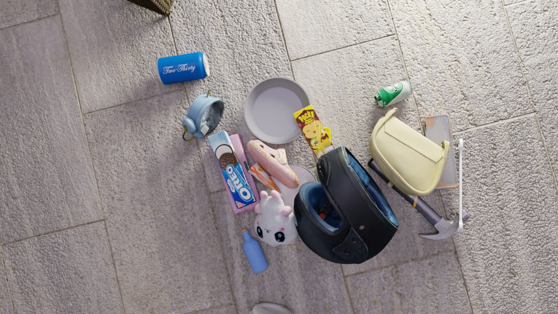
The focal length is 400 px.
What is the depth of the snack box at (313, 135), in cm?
115.1
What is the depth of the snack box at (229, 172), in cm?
115.2
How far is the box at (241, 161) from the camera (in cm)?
119.8
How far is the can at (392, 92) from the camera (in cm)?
117.9
